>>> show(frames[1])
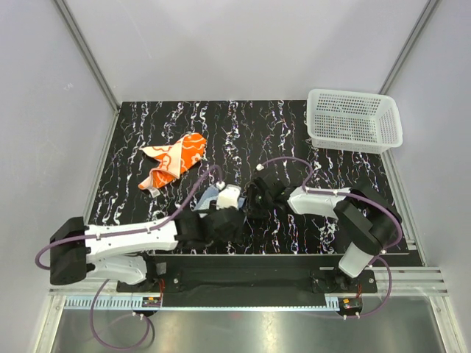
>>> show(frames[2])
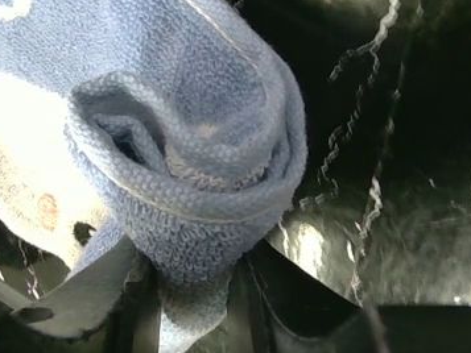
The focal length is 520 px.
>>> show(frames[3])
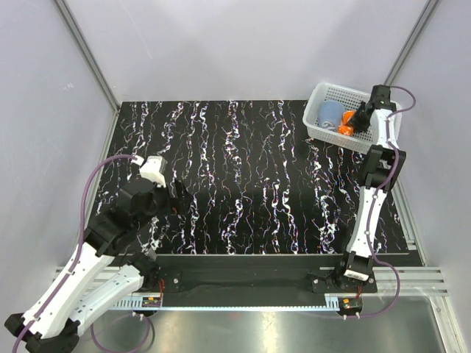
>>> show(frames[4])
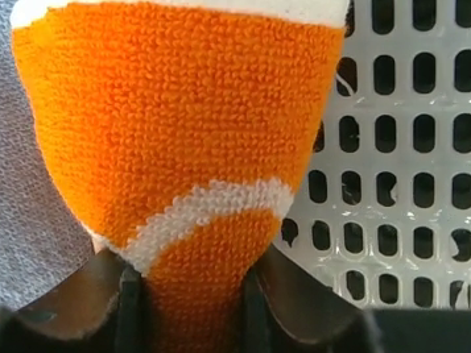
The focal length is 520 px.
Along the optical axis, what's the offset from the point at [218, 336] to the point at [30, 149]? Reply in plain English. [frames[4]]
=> Looks like 32 mm.
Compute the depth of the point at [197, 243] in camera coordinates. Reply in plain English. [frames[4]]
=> I'd say 93 mm.
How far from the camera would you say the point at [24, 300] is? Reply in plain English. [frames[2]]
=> That's 294 mm.
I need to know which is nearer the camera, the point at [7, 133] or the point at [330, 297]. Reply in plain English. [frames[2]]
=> The point at [330, 297] is closer.
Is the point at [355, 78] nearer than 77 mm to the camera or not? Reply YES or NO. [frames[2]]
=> NO
